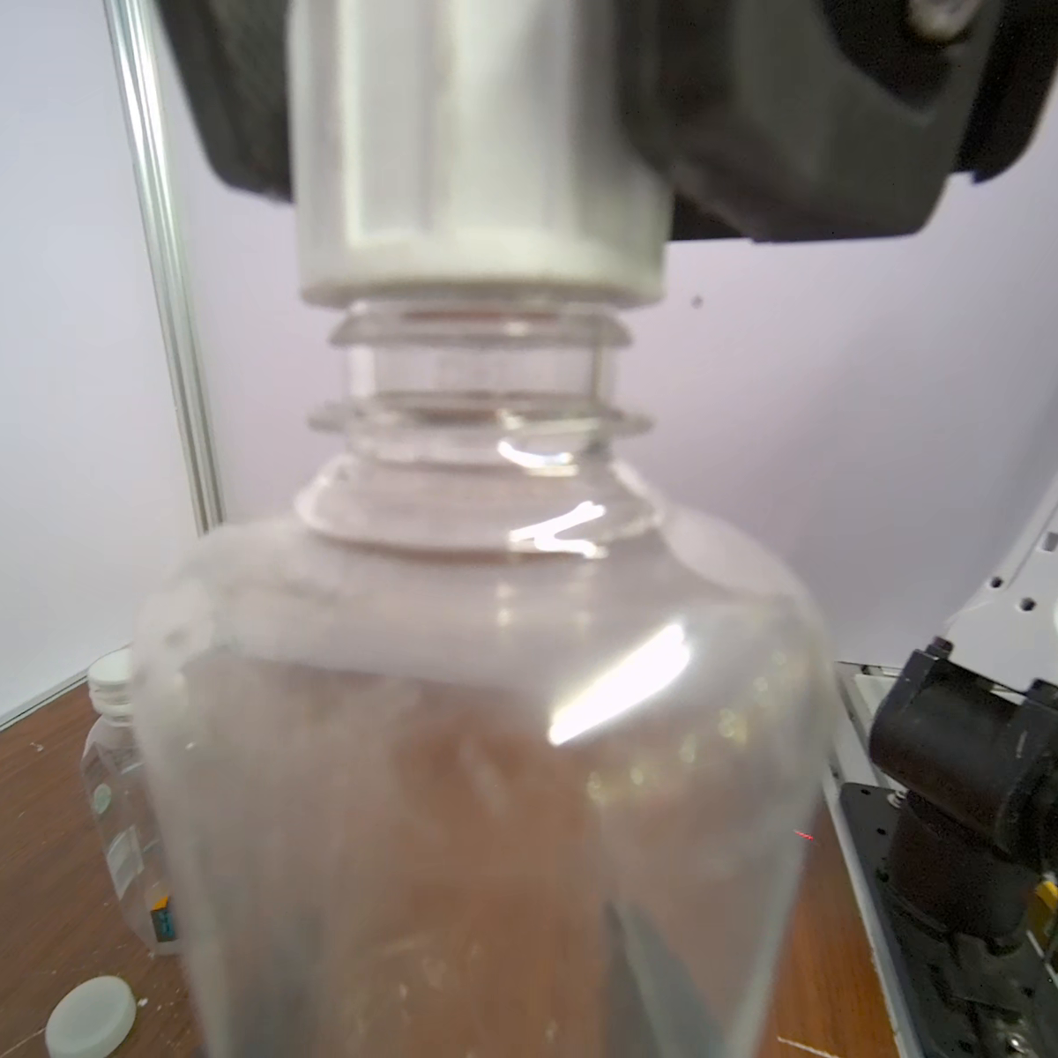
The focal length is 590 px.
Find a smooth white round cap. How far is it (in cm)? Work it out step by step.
Pixel: (93, 1019)
Edge pixels: (49, 1017), (134, 1017)
Apparent size = 134 - 49 = 85 px
Physical size: about 4.7 cm
Depth = focal length * physical size / apparent size = 590 * 4.7 / 85 = 32.6 cm
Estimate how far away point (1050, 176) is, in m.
0.422
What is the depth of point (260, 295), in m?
0.654
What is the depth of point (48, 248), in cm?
56.3
